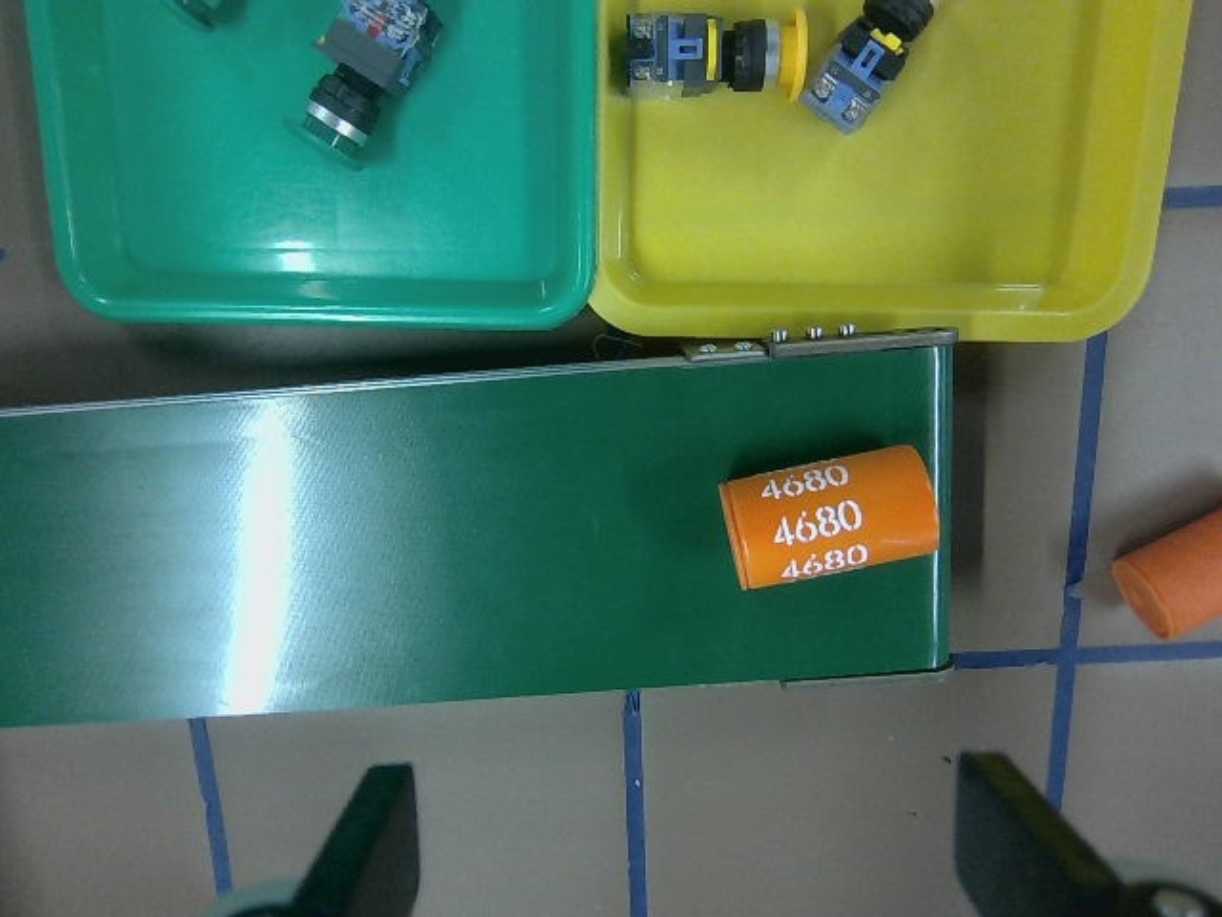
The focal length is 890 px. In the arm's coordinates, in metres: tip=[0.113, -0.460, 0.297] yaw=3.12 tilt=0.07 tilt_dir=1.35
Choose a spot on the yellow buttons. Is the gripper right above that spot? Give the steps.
Yellow buttons: pixel (715, 52)
Where the gripper would land: (650, 492)
Gap right in the image ≈ 0.030 m
Gap up in the image ≈ 0.184 m
Image right, in the arm's axes = (cos(yaw), sin(yaw)) = (cos(3.12), sin(3.12)) = (-1.000, 0.022)
Image up, in the arm's axes = (-sin(yaw), cos(yaw)) = (-0.022, -1.000)
Move = gap right · image right + gap up · image up = 0.030 · (-1.000, 0.022) + 0.184 · (-0.022, -1.000) = (-0.034, -0.183) m
New position = tip + move = (0.113, -0.460) + (-0.034, -0.183) = (0.079, -0.643) m
Length of the move = √((-0.034)² + (-0.183)²) = 0.186 m
Lined up (within 0.02 m)? 0.186 ≥ 0.02, so no
